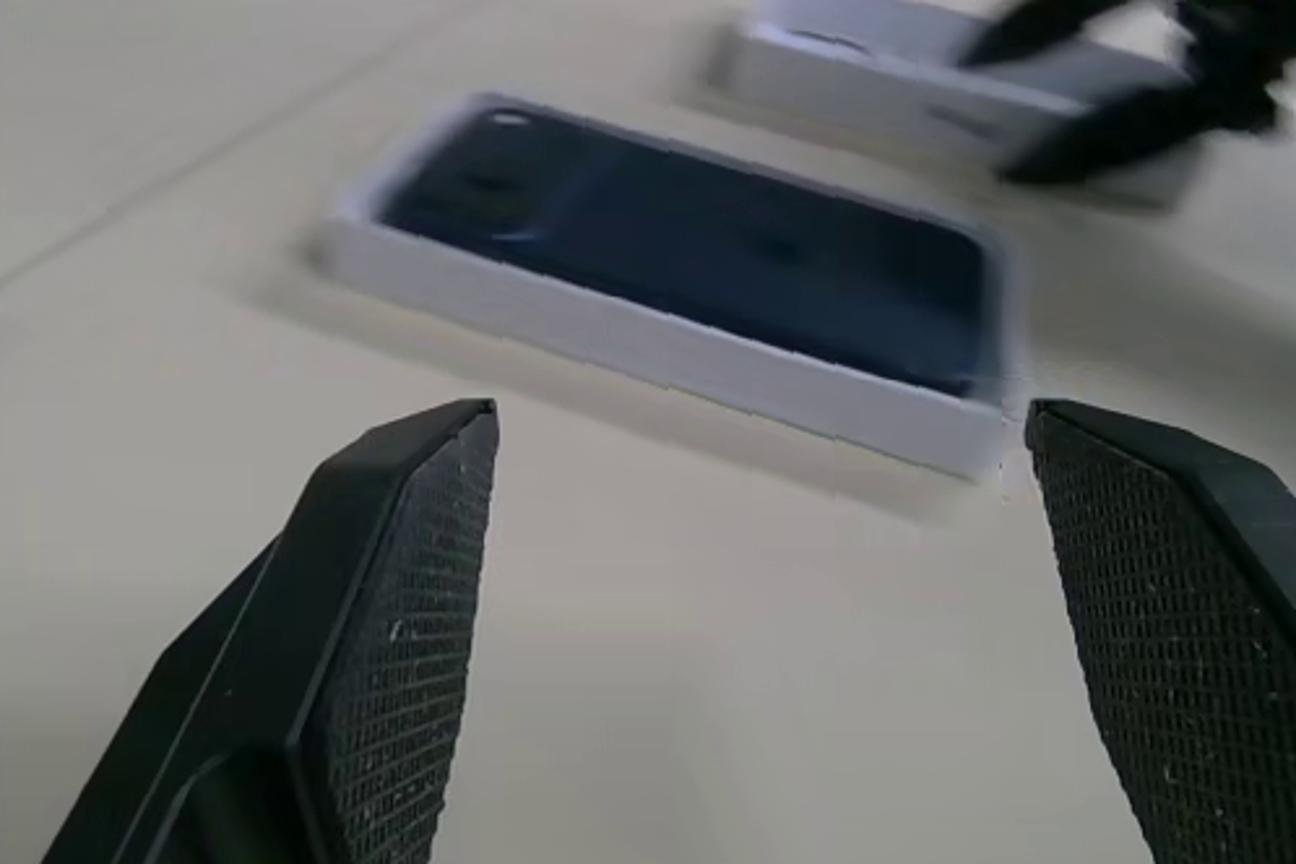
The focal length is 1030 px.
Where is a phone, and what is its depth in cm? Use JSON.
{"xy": [776, 261], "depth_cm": 25.9}
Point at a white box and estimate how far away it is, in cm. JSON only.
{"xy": [925, 428], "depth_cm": 23.2}
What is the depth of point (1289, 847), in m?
0.062
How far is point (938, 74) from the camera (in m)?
0.375
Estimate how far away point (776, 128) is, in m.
0.381
